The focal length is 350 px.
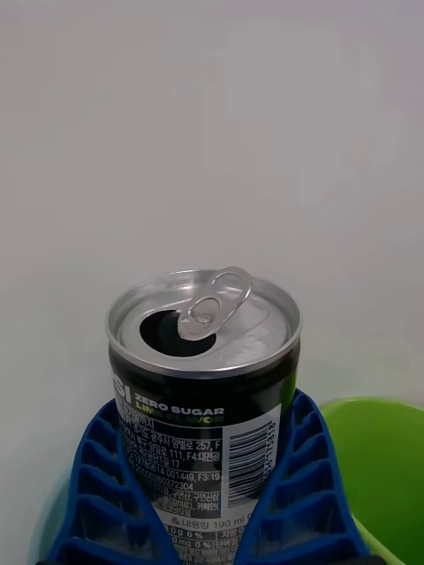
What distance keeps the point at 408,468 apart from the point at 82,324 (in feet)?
0.961

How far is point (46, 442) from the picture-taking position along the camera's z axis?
0.232 m

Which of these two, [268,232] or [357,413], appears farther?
[357,413]

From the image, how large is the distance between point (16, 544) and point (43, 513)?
0.107 feet

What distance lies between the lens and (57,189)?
18.1 centimetres

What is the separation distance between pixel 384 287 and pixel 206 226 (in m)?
0.147

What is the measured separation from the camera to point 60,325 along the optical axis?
8.10 inches

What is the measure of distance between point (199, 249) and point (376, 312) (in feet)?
0.499

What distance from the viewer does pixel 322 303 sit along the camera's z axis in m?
0.249

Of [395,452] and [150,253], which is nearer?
[150,253]

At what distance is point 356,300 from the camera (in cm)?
25.6

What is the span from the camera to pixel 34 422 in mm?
224

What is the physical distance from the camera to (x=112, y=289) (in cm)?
20.6

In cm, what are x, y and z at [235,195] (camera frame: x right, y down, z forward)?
(1.5, -5.2, 20.5)

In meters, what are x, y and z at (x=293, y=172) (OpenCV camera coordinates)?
(0.051, -0.068, 0.212)

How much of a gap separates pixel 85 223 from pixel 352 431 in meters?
0.266

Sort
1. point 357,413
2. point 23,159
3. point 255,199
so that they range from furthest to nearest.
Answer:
point 357,413, point 255,199, point 23,159

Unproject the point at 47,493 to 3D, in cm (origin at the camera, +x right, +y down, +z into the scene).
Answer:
(-11.7, 14.9, 24.6)

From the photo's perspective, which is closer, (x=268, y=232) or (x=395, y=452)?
(x=268, y=232)

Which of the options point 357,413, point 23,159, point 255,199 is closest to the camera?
point 23,159

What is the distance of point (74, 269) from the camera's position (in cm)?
19.6

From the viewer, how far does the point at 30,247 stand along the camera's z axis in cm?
18.6

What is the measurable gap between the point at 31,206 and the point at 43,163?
0.023 m
